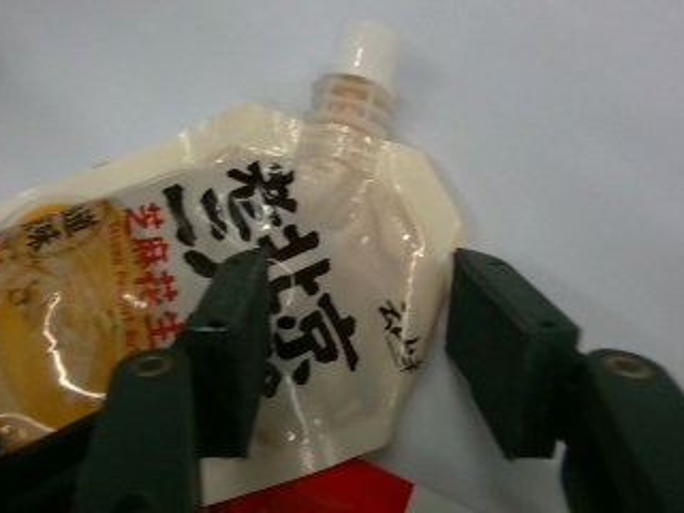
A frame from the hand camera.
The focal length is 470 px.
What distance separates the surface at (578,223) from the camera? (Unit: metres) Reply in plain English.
Seen from the camera, the surface at (578,223) lies at a depth of 0.117 metres.
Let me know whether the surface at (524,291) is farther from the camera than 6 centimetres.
Yes.
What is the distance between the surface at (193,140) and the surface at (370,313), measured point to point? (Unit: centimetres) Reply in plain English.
The 3D distance between the surface at (193,140) and the surface at (370,313) comes to 7.4 centimetres.
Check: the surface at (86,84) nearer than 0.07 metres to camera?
No.
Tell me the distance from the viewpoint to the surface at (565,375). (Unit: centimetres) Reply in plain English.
The distance between the lens and the surface at (565,375) is 6.9 centimetres.
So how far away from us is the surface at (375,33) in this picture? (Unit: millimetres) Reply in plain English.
From the lens, the surface at (375,33) is about 124 millimetres away.
